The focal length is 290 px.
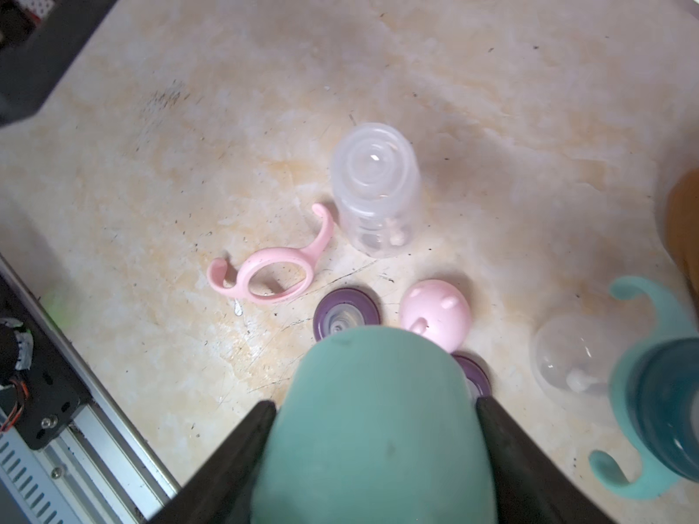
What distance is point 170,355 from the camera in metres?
0.33

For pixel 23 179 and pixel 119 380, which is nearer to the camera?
pixel 119 380

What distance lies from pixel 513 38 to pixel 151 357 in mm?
512

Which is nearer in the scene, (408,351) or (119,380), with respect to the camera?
(408,351)

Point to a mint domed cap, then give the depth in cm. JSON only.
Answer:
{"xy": [371, 431], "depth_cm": 6.9}

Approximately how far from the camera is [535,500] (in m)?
0.06

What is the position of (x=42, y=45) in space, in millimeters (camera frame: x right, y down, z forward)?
(-100, -66, 103)

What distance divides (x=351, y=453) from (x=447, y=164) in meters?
0.30

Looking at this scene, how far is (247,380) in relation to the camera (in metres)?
0.32

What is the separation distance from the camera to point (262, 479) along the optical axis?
72 mm

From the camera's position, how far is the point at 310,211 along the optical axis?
324 millimetres

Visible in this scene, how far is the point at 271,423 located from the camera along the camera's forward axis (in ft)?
0.30

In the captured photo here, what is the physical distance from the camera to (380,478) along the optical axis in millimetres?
63

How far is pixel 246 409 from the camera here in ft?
1.03

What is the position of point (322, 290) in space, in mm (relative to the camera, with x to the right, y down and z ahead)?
(-27, 27, 313)

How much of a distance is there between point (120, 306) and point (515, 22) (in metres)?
0.53

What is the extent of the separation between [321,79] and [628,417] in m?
0.38

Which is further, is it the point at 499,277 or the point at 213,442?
the point at 213,442
